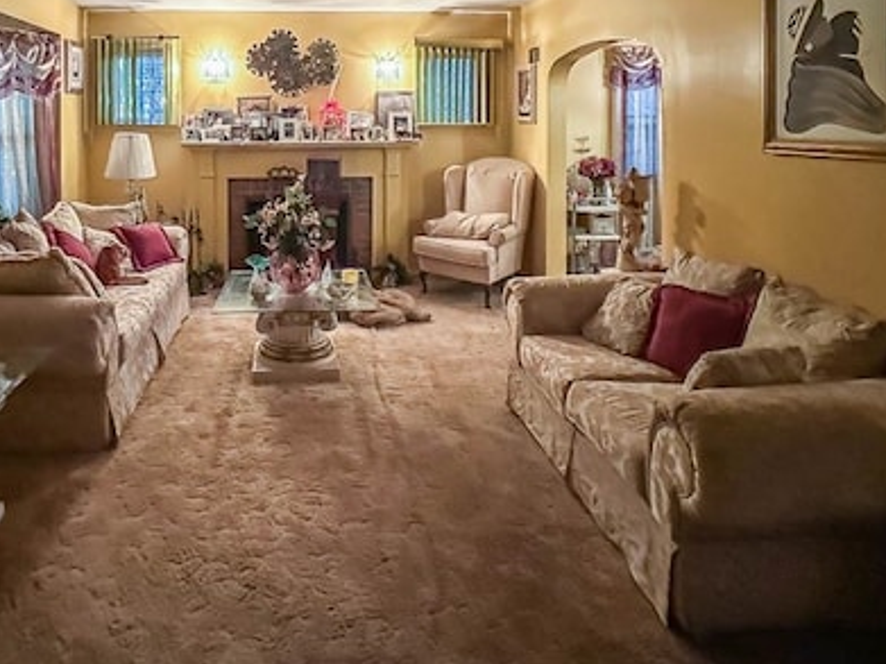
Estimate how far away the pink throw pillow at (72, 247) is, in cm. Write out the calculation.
Endpoints: (43, 230), (95, 259)
Real span ≈ 35.4 cm
Span in the image = √((95 - 43)² + (259 - 230)²) = 60 px
Focal length ≈ 900 px
Distance = focal length · real span / span in the image = 900 · 35.4 / 60 = 531.0 cm
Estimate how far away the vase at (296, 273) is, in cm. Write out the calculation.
Endpoints: (270, 273), (320, 273)
Real span ≈ 27.8 cm
Span in the image = 320 - 270 = 50 px
Distance = focal length · real span / span in the image = 900 · 27.8 / 50 = 500.4 cm
